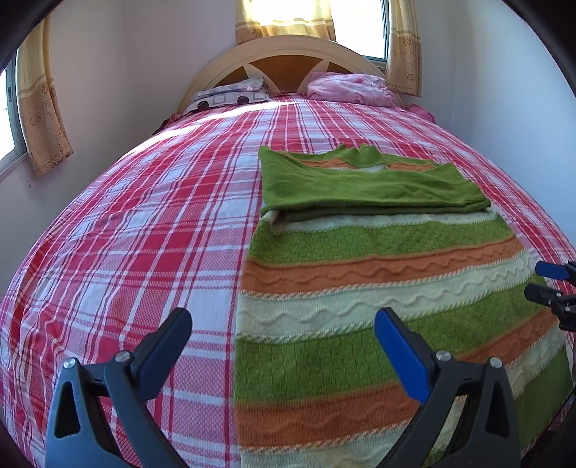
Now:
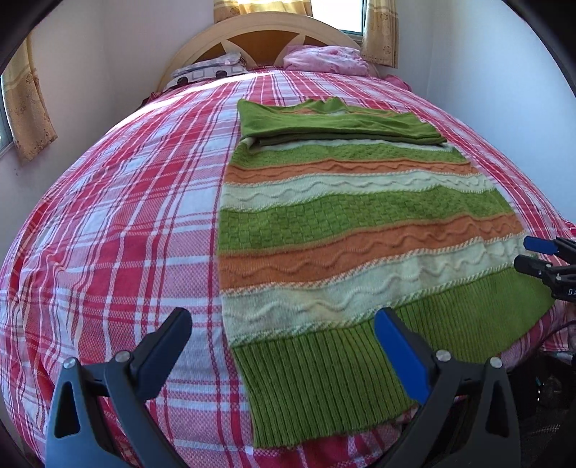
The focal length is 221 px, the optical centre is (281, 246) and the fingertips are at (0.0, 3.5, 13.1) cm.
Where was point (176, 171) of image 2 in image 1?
[183, 246]
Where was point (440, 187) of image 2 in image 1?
[492, 294]
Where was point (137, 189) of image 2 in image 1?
[138, 265]
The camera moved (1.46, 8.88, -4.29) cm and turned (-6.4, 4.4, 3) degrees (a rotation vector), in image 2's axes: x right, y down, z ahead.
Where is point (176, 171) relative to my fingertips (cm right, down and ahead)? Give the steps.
Match in image 1: (183, 246)
Lens distortion: too large to triangulate
Depth ≈ 27.9 cm
Right of the camera ≈ -15.1 cm
Down from the camera ≈ -10.8 cm
From the fingertips = (right, down, depth) − fingertips = (-15.1, -10.8, 27.9) − (0.0, 3.5, 13.1) = (-15.1, -14.3, 14.8) cm
Between the fingers? no
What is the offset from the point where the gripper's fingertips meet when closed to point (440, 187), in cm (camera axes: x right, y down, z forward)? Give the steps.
Match in image 1: (492, 294)
Lens distortion: too large to triangulate
Depth ≈ 20.1 cm
Right of the camera ≈ 18.6 cm
Down from the camera ≈ -6.9 cm
From the fingertips = (right, down, depth) − fingertips = (18.6, -6.9, 20.1) − (0.0, 3.5, 13.1) = (18.6, -10.4, 7.0) cm
Between the fingers? no
